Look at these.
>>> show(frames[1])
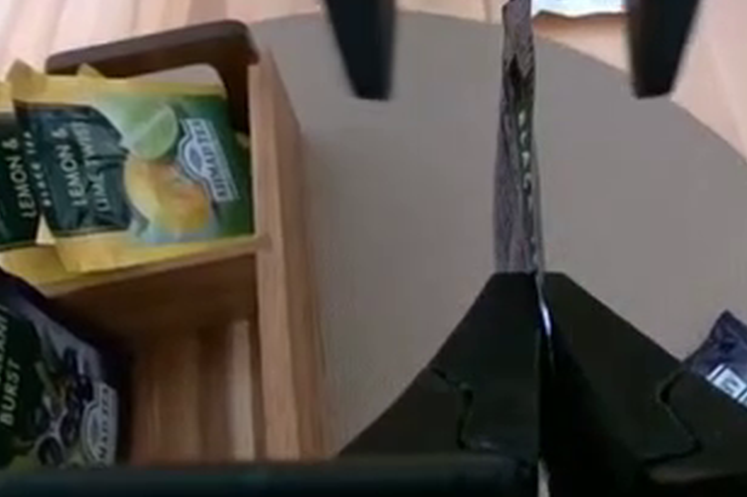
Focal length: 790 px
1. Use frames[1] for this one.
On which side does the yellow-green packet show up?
Left.
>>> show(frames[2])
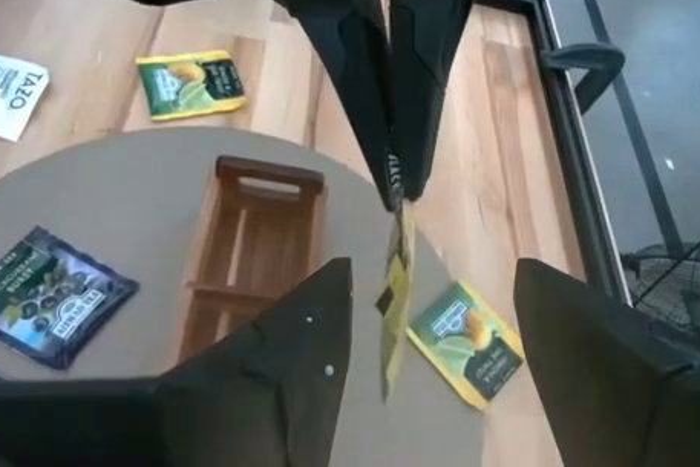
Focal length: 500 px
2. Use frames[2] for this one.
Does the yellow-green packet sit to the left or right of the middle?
Left.
